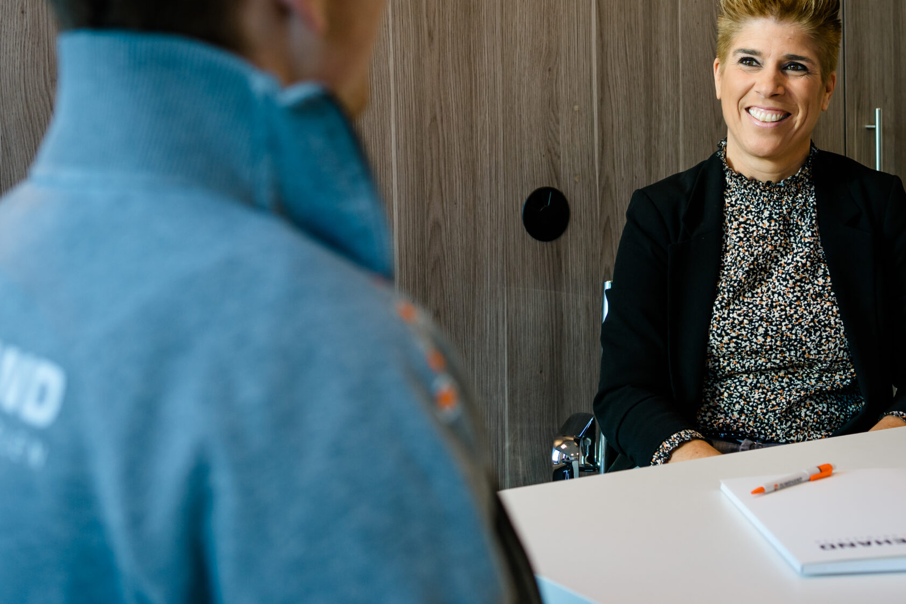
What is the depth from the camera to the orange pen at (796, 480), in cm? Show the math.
Edge pixels: (751, 490), (833, 468)
Actual size parallel to the image plane ≈ 9.0 cm
Size in pixels = √((833 - 751)² + (490 - 468)²) = 85 px
Focal length ≈ 1050 px
Depth = focal length × actual size / size in pixels = 1050 × 9.0 / 85 = 111.2 cm
